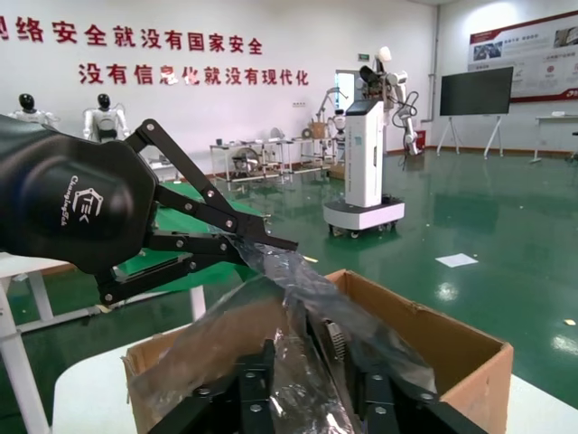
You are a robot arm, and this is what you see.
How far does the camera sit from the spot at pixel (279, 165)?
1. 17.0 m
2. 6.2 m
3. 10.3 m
2
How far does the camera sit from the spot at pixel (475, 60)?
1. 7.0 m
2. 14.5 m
1
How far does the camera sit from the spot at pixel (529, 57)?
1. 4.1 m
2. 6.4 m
2
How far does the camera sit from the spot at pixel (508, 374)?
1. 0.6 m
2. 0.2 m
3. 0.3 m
3
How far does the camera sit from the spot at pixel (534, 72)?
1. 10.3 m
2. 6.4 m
2
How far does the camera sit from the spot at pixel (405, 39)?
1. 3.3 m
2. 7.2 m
2
